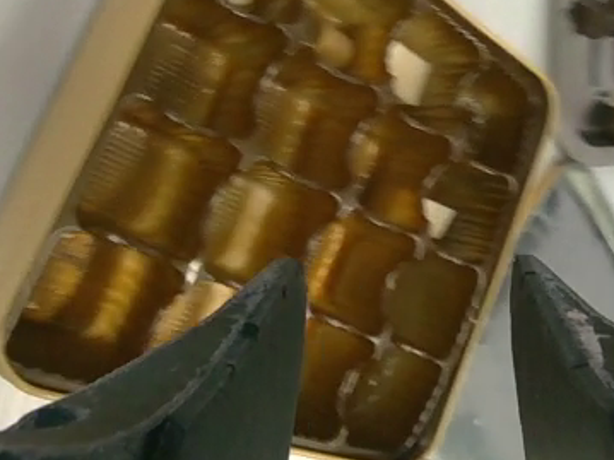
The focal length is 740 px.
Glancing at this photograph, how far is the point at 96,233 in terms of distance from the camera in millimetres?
261

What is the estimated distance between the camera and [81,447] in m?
0.062

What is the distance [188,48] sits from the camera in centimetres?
27.4

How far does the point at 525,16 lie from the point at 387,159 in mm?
140

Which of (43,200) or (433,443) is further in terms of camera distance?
(433,443)

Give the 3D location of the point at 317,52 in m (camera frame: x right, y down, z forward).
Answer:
(0.004, -0.067, 0.278)

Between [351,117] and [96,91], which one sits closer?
[96,91]

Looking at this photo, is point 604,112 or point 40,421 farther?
point 604,112

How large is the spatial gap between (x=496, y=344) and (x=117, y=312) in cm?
21.5

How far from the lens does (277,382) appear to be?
12.0cm

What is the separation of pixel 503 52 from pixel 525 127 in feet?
0.134

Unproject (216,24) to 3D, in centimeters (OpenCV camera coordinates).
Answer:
(-3.2, -7.3, 26.6)

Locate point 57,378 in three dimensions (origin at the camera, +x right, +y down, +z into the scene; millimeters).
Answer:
(-73, 44, 237)

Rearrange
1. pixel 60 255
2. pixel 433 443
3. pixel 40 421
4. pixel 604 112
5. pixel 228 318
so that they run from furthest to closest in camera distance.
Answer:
pixel 604 112, pixel 433 443, pixel 60 255, pixel 228 318, pixel 40 421

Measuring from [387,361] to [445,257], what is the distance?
5.1 centimetres

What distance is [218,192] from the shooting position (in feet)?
0.929

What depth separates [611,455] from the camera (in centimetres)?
7.1

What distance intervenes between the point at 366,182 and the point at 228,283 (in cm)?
7.0

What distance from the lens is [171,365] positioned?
0.095 meters

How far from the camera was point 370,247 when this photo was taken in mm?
310

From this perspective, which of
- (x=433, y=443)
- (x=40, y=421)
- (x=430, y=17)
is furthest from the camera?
(x=433, y=443)

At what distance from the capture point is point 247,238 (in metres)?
0.289

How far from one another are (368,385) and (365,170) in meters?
0.088
